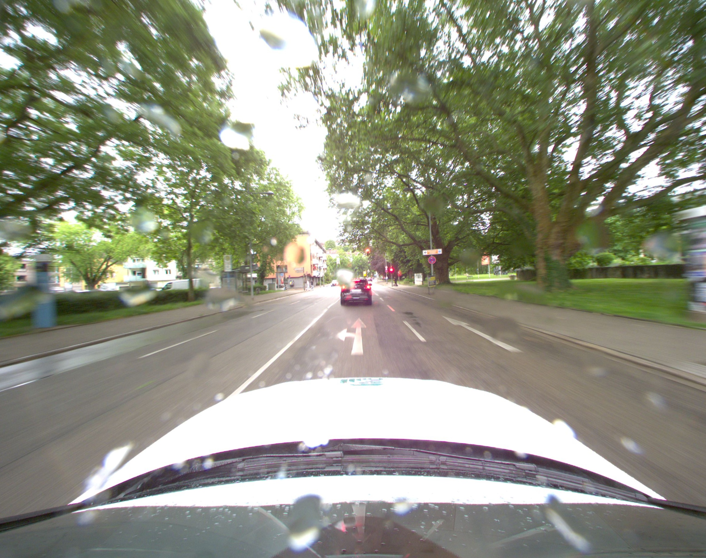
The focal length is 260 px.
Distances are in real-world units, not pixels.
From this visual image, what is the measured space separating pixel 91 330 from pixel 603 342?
15674mm

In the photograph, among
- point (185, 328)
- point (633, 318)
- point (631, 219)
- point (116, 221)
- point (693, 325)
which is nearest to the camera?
point (693, 325)

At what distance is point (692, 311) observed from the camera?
6726mm

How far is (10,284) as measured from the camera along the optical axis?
4390 cm

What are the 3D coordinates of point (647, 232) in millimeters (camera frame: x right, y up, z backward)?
(19658, 3044, -17962)

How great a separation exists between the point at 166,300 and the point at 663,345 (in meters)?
25.1

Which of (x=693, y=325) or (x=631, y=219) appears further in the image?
(x=631, y=219)

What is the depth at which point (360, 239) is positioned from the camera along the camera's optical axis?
35.1 m

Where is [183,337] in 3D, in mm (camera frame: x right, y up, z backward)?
(-5379, -1814, -8127)

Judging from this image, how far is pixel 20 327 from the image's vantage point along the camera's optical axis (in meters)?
9.89

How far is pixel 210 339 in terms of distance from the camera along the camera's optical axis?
24.5 ft

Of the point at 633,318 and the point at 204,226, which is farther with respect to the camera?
the point at 204,226

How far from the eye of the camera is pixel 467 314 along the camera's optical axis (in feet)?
34.8

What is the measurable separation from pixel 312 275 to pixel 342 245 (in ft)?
96.2

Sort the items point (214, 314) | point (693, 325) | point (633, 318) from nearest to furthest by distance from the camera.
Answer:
point (693, 325) → point (633, 318) → point (214, 314)

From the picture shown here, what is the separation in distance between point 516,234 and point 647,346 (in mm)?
20656

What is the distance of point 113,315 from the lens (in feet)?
41.6

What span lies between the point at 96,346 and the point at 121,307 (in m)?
10.0

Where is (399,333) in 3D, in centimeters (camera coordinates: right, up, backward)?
(117, -154, -742)

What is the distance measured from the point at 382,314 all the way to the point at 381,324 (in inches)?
93.9

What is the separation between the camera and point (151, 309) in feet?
49.3

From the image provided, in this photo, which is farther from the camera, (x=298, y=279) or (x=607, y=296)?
(x=298, y=279)

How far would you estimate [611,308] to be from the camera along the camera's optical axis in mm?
8683
